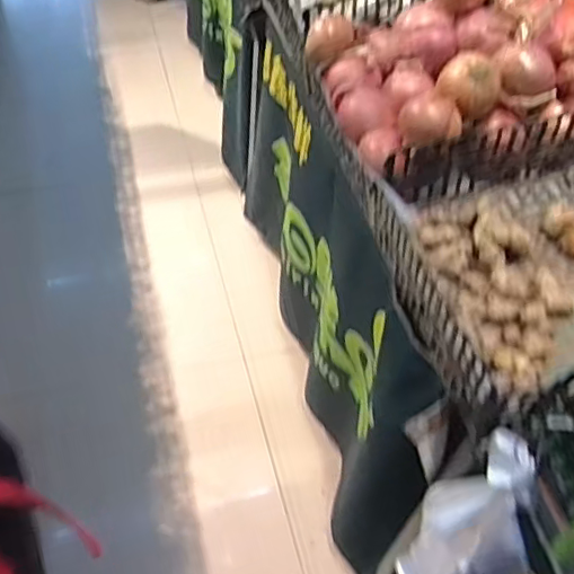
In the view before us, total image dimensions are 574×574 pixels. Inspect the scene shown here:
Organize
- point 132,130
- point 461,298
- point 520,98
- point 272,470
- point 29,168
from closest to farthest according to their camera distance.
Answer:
point 461,298, point 520,98, point 272,470, point 29,168, point 132,130

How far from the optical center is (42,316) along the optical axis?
152.4cm

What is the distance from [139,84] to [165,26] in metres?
0.411

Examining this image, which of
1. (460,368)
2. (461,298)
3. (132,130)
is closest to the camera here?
(460,368)

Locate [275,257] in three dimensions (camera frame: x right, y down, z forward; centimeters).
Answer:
(-3.6, -7.9, 180.4)

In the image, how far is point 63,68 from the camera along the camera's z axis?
2.450m

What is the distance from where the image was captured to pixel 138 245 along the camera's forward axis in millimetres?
1886

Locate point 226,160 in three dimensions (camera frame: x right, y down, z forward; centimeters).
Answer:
(-20.1, -40.3, 206.2)

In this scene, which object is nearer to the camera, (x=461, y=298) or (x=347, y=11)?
(x=461, y=298)

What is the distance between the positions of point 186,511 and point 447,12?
1125 millimetres

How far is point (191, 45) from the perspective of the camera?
8.468 feet

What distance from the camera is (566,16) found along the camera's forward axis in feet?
3.211

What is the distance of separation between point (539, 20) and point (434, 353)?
1.803ft

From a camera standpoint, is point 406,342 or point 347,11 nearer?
point 406,342

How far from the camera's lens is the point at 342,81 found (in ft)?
3.378

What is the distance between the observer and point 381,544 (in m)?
1.169

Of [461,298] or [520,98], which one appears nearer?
[461,298]

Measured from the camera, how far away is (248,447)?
4.903 ft

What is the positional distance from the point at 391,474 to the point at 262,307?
75.3cm

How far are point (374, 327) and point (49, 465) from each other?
0.825 m

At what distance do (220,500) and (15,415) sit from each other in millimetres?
517

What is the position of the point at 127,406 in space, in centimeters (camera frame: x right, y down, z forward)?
(-39.6, 29.8, 152.7)

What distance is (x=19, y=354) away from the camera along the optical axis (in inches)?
58.11
